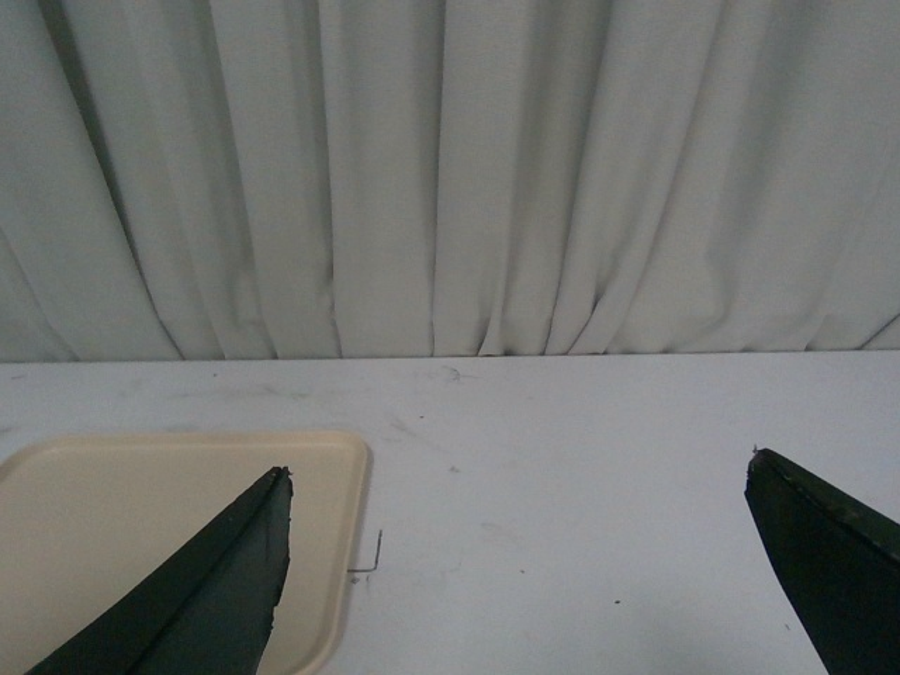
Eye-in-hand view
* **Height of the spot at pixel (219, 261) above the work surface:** 13.0 cm.
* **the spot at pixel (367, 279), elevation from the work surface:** 10.6 cm.
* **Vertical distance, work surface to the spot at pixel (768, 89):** 28.0 cm.
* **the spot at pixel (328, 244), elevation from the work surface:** 14.4 cm.
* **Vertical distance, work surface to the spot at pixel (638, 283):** 10.0 cm.
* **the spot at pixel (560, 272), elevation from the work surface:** 10.8 cm.
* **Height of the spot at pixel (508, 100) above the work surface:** 27.3 cm.
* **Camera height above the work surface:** 33.6 cm.
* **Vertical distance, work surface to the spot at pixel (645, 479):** 0.0 cm.
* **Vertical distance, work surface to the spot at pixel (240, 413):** 0.0 cm.
